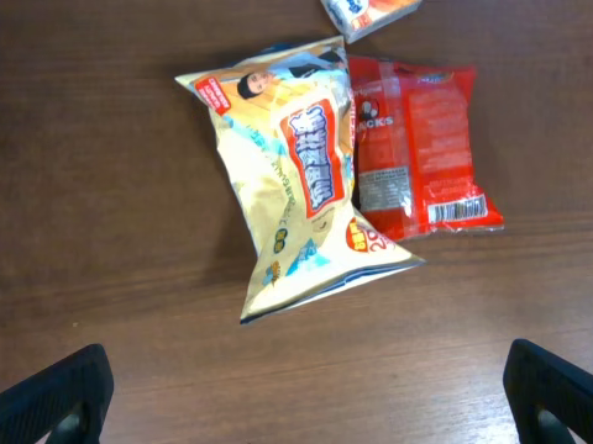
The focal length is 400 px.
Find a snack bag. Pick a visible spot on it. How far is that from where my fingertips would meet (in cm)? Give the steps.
Where the fingertips would meet: pixel (307, 364), depth ≈ 9.5 cm
Snack bag: pixel (278, 99), depth ≈ 28.5 cm
Forward = object depth − fingertip depth = 28.5 − 9.5 = 19.0 cm
Right of the fingertips ≈ -2.2 cm
Down from the fingertips ≈ -12.2 cm
Distance = √(forward² + right² + down²) = √(19.0² + (-2.2)² + (-12.2)²) = 22.7 cm
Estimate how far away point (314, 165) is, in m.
0.285
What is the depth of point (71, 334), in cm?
30.5
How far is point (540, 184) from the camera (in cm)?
35.9
